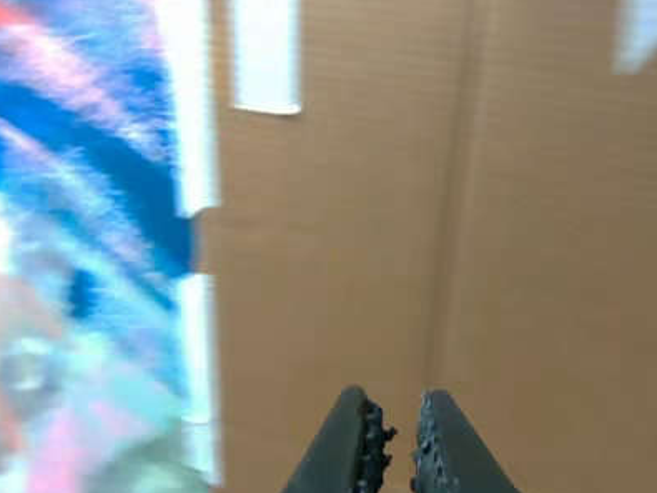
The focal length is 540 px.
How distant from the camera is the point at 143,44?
0.43 m

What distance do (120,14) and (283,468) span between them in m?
0.41

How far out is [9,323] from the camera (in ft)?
2.06

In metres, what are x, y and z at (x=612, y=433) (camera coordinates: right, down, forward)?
(0.196, 0.129, 0.352)

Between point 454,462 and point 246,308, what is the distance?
0.41 metres

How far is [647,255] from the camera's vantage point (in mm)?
305

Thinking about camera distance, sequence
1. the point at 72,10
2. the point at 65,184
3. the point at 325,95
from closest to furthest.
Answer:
the point at 325,95 → the point at 72,10 → the point at 65,184

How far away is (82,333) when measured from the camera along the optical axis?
1.897ft

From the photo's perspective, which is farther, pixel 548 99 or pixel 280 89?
pixel 280 89

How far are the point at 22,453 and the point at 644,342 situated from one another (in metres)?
0.70

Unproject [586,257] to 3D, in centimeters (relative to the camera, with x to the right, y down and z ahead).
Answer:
(16.2, 0.7, 32.3)

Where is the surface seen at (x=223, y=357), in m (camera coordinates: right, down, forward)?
(-0.090, 0.097, 0.495)

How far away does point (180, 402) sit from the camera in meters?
0.55

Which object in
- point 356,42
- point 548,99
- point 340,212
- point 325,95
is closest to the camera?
point 548,99

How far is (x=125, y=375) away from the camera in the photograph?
0.57m

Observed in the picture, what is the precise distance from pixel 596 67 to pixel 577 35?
2.1cm

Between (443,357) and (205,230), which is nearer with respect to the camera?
(443,357)

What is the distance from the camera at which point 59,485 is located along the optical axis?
691mm

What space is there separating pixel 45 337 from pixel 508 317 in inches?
19.09

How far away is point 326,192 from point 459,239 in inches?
4.00

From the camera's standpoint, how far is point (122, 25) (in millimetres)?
430

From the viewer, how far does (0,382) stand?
67.1cm

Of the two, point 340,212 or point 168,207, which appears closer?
point 340,212
